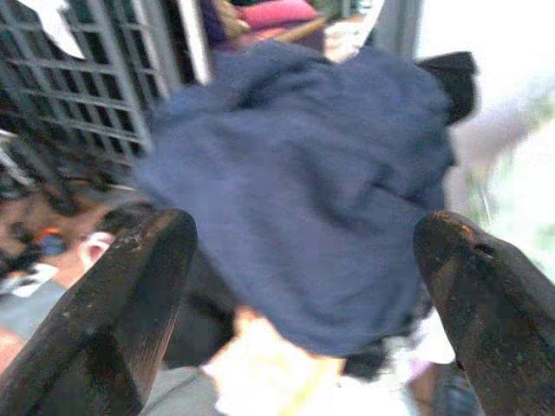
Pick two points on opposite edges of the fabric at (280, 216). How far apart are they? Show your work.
True size ≈ 17.5 cm
Opposite edges: (255, 309), (325, 59)
Apparent size = √((325 − 255)² + (309 − 59)²) = 260 px
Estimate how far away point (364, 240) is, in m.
0.200
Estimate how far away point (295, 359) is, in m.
0.264
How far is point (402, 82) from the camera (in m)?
0.209
